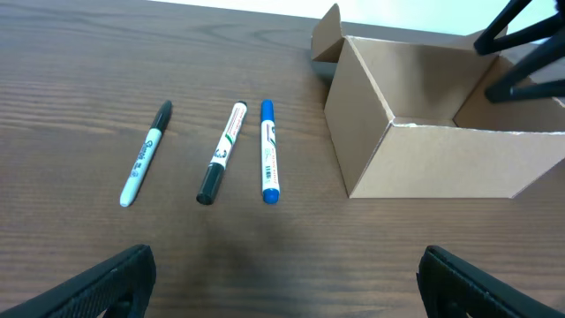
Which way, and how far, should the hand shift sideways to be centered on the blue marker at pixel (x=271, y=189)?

0.4 inches left

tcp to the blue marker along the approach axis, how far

5.8 inches

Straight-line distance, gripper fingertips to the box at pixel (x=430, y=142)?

6.9 inches

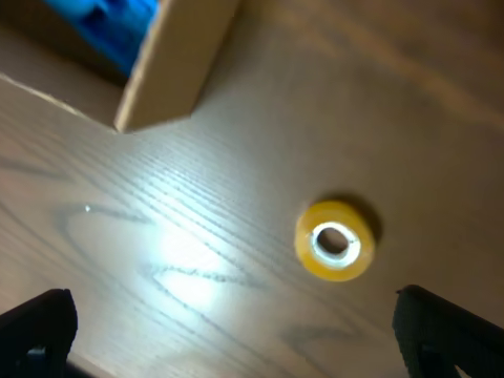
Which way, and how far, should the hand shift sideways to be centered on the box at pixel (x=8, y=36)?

6.3 inches left

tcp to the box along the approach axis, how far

7.5 inches

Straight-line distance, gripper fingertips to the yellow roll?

7.0 inches

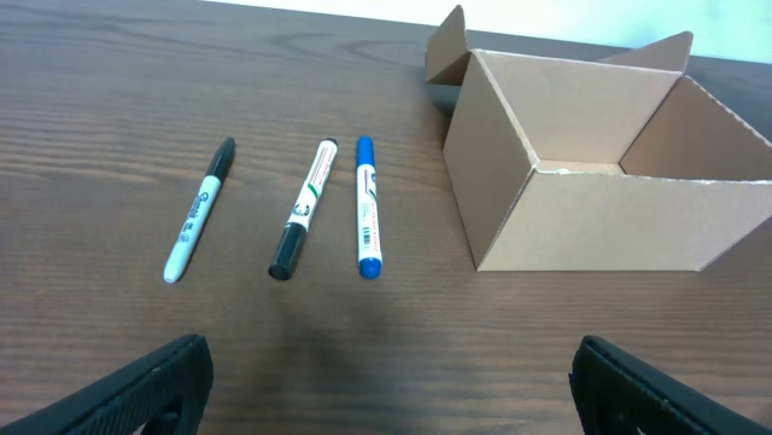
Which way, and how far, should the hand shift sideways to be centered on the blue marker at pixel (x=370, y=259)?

0.4 inches left

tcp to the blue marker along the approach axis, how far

5.8 inches

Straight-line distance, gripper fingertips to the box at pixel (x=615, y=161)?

15.6 inches

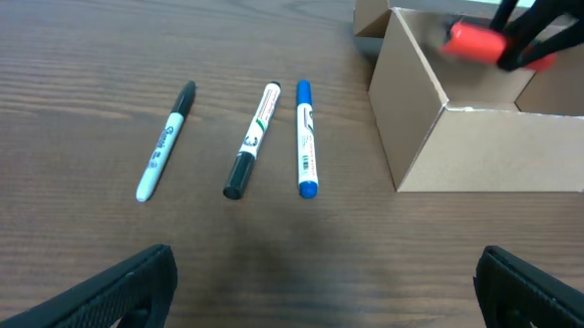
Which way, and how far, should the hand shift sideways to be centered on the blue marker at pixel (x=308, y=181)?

0.4 inches left

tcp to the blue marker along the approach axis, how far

5.8 inches

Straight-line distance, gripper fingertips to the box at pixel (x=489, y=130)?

7.0 inches

